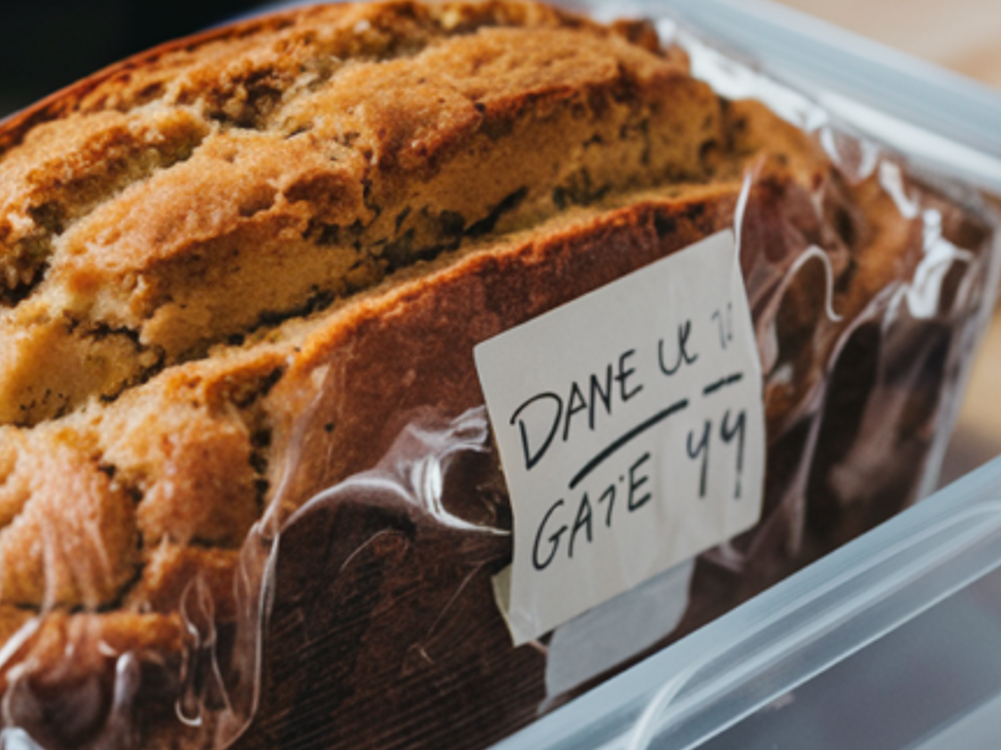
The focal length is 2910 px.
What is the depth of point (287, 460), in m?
0.390
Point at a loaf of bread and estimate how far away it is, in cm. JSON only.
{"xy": [206, 464], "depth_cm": 38.6}
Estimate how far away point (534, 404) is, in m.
0.408
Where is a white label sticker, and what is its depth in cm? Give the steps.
Pixel: (625, 432)
Endpoints: (524, 641), (725, 231)
Apparent span = sqrt((725 - 524)**2 + (641 - 231)**2) = 457 px
Actual span ~ 6.6 cm
Distance from the camera = focal length * actual span / apparent span = 2910 * 6.6 / 457 = 42.0 cm
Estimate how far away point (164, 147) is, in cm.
41.7
